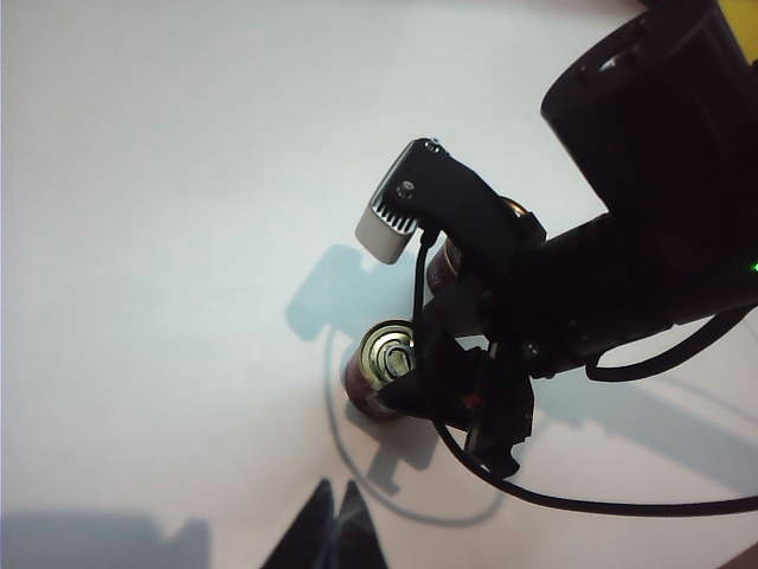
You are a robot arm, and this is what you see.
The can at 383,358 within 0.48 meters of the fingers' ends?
Yes

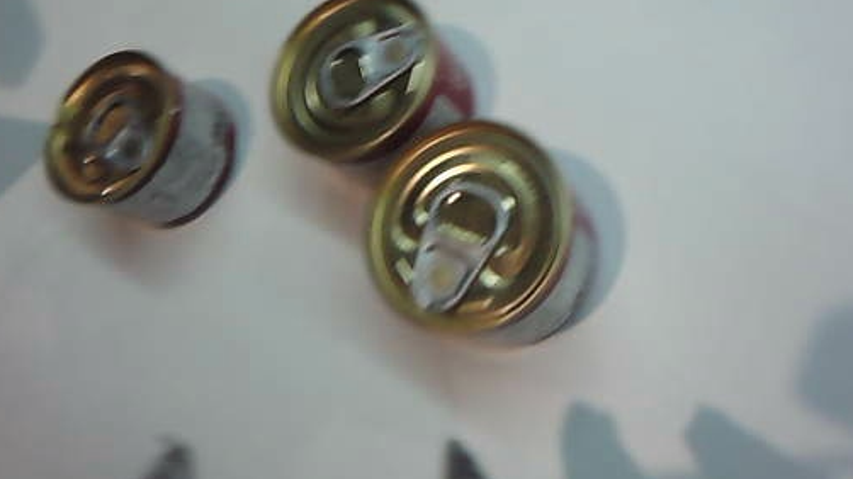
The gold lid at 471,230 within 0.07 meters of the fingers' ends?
No

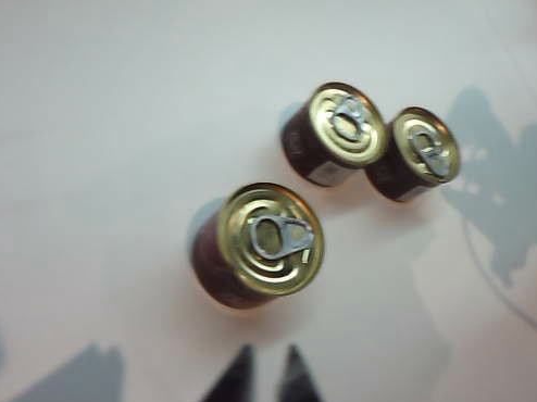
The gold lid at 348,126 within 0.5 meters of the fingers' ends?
Yes

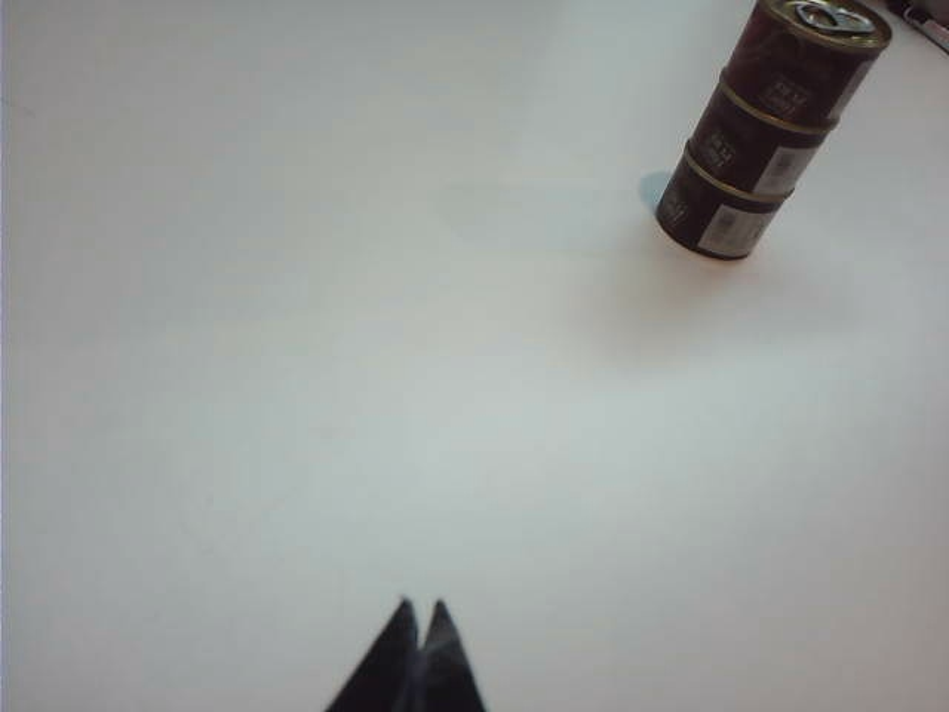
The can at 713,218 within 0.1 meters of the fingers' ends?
No

